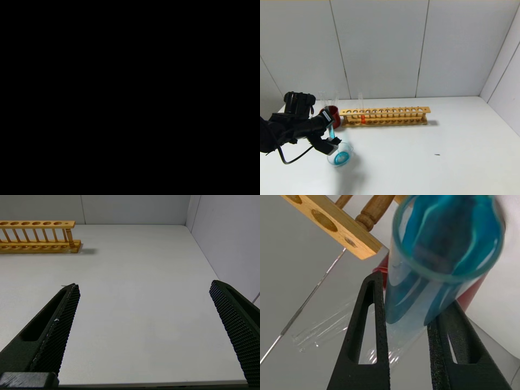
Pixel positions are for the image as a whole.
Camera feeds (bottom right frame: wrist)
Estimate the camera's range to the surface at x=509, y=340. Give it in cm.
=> 46.7 cm
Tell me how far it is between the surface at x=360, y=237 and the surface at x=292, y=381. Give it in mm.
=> 285 mm
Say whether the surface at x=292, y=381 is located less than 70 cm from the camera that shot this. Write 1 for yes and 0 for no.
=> 1
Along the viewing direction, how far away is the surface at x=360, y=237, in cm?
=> 18.2 cm
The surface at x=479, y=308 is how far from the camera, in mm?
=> 424 mm
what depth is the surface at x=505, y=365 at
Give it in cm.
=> 53.4 cm
